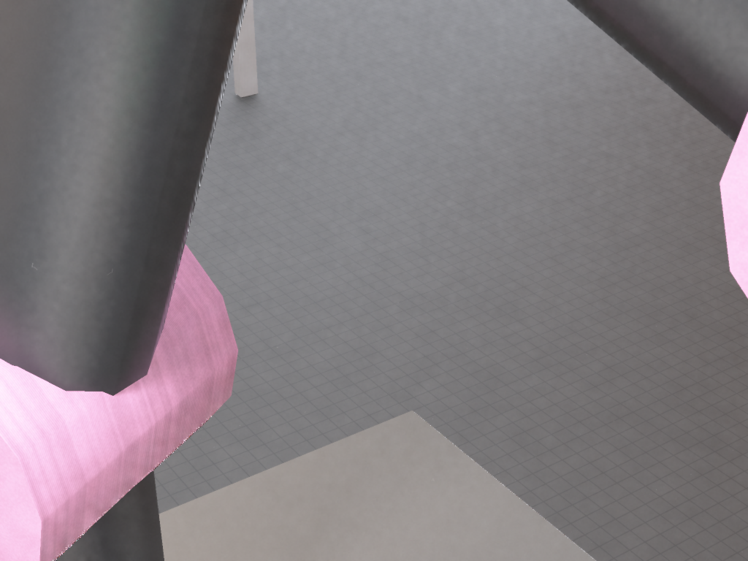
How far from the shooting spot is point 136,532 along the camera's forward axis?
16.42 inches

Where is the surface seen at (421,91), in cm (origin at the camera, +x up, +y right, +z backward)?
(53.5, 13.6, -359.5)

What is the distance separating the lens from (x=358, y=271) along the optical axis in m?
2.687

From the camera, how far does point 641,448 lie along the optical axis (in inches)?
84.41

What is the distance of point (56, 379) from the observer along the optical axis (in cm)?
36.0

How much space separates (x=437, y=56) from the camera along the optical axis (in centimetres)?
384.9

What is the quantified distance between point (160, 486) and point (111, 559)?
5.557ft

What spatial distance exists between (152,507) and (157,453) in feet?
0.106

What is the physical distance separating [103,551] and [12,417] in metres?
0.078

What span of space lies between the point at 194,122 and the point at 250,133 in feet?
10.013

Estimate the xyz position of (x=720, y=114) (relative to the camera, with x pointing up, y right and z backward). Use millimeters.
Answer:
(36, 75, -274)

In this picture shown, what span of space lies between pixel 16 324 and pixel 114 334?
0.027m

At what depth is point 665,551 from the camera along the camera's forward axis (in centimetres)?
192.1

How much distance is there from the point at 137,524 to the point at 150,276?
105mm

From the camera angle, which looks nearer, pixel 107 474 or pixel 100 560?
pixel 107 474

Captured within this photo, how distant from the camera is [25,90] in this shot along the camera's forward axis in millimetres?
303

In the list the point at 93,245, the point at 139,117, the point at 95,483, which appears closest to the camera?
the point at 139,117

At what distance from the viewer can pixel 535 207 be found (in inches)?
116.03

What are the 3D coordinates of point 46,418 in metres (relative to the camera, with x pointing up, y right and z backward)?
(-0.039, -0.092, -0.355)

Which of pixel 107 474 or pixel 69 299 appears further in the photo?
pixel 107 474

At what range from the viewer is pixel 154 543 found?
43.3 cm

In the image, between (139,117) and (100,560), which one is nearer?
(139,117)

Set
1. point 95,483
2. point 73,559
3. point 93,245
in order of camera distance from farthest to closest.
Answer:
point 73,559 → point 95,483 → point 93,245
